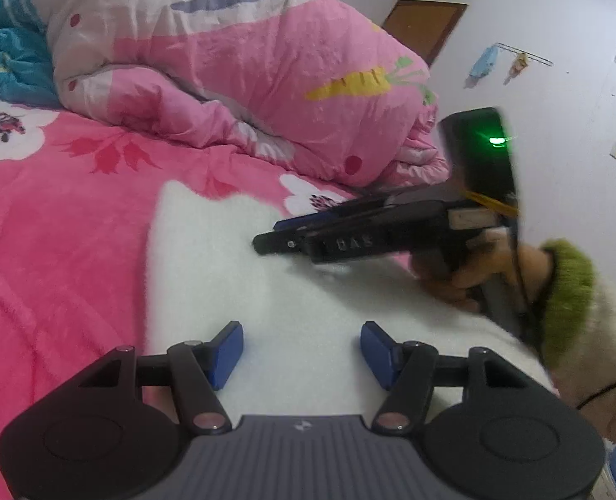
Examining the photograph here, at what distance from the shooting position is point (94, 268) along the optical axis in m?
0.171

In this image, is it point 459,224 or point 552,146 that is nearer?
point 459,224

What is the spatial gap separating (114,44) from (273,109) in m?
0.318

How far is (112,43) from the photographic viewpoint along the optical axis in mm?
304

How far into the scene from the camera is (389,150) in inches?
26.90

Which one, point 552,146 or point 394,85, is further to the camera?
point 552,146

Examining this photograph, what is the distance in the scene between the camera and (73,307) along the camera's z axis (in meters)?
0.138

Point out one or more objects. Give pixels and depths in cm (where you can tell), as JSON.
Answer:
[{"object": "white fleece garment", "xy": [299, 289]}, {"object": "white wall", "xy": [570, 98]}, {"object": "green cuff", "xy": [566, 289]}, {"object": "pink flowered bedsheet", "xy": [49, 222], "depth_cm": 17.3}, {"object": "bunched pink quilt", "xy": [258, 77], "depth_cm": 48.5}]

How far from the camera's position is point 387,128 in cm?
63.7

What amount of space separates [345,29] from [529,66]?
151.9 cm

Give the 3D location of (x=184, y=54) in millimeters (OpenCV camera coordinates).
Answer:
(-192, -309, 387)

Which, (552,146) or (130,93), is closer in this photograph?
(130,93)

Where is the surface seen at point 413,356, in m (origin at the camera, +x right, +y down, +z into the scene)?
(0.034, 0.034, 0.091)

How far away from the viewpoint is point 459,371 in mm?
84

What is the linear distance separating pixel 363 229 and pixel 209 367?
115mm

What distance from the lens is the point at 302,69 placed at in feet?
1.652

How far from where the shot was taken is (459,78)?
62.81 inches

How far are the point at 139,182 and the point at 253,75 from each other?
30.8cm
